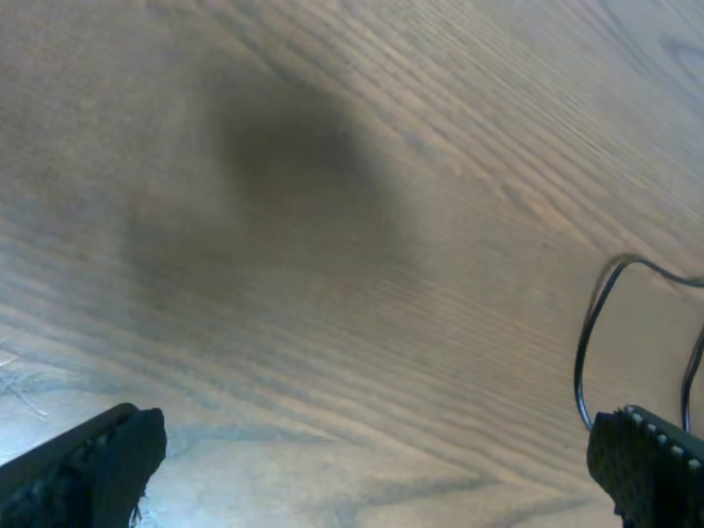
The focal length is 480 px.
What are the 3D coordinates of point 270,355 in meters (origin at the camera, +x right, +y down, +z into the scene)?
(-0.042, 0.047, 0.249)

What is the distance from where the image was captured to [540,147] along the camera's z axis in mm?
351

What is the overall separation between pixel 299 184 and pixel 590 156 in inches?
9.76

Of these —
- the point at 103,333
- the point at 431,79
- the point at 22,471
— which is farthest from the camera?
the point at 431,79

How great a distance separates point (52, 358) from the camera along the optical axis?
212 millimetres

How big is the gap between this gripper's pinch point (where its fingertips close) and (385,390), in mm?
181

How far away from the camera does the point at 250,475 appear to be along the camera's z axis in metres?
0.236

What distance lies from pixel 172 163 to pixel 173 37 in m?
0.069

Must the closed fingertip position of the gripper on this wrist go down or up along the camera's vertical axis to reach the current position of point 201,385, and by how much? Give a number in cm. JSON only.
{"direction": "down", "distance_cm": 2.5}

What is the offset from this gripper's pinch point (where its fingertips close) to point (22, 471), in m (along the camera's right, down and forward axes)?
(-0.051, -0.005, -0.026)

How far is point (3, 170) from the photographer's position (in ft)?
0.705

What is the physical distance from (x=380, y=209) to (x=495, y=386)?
13.6 cm

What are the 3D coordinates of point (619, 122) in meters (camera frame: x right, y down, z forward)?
(0.231, -0.122, 0.395)

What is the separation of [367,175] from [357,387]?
0.124m

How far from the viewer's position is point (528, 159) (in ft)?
1.130

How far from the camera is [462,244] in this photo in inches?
12.16

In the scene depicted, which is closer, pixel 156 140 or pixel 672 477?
pixel 672 477

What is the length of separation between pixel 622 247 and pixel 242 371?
1.021 ft

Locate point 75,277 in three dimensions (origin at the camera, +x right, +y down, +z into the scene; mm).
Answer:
(-124, 6, 220)

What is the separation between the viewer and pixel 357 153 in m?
0.287

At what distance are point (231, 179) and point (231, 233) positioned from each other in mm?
29

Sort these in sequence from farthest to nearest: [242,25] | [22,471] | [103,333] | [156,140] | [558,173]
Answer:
1. [558,173]
2. [242,25]
3. [156,140]
4. [103,333]
5. [22,471]

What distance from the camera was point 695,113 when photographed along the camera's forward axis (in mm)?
446

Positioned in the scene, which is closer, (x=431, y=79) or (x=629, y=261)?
(x=431, y=79)

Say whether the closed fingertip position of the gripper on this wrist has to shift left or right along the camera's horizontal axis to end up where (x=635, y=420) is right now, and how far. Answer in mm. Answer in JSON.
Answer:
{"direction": "right", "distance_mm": 48}

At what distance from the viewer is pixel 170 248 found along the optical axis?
238 millimetres

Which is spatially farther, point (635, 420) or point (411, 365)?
point (411, 365)
